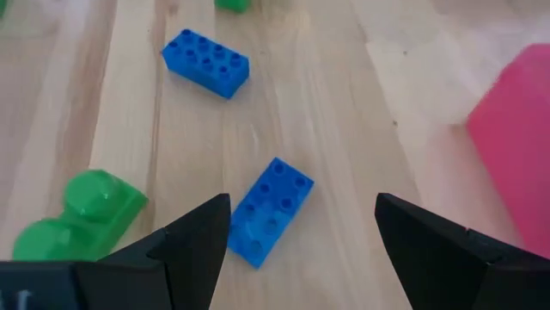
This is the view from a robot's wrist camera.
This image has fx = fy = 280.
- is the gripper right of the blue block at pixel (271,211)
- Yes.
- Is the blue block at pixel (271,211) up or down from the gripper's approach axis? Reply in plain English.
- For pointing at the blue block at pixel (271,211), the required vertical shift in the gripper's frame is down.
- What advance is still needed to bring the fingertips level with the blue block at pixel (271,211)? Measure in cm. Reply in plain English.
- In the gripper's forward direction, the gap from the tips to the blue block at pixel (271,211) measures 4.6 centimetres.
